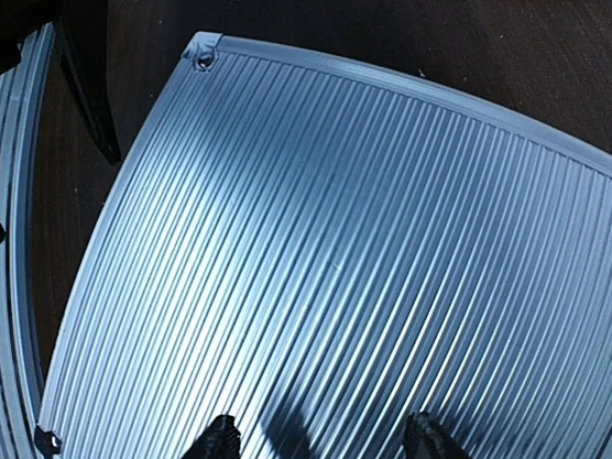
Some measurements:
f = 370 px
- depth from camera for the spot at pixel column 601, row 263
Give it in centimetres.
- 8.6 cm
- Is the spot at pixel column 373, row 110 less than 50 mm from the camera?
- no
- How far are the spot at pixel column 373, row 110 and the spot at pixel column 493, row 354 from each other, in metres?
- 0.082 m
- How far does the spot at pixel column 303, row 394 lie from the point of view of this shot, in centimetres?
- 10.1 cm
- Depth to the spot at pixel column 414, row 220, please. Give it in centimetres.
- 10.4 cm
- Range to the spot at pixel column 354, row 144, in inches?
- 4.4 in
